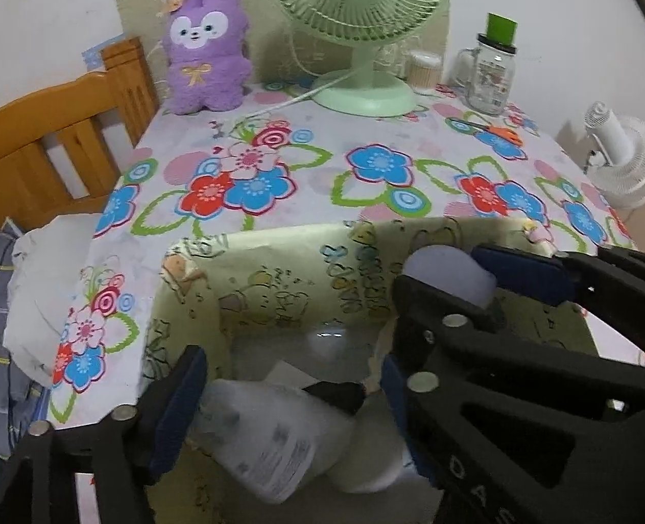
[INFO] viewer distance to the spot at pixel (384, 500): 13.8 cm.
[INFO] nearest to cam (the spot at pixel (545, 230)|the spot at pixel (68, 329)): The spot at pixel (68, 329).
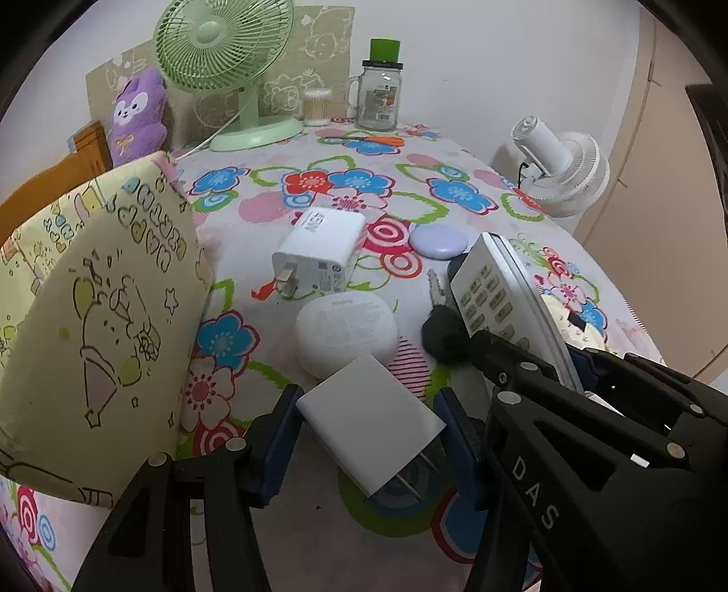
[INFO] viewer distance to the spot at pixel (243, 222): 21.7 cm.
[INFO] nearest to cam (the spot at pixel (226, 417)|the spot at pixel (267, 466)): The spot at pixel (267, 466).
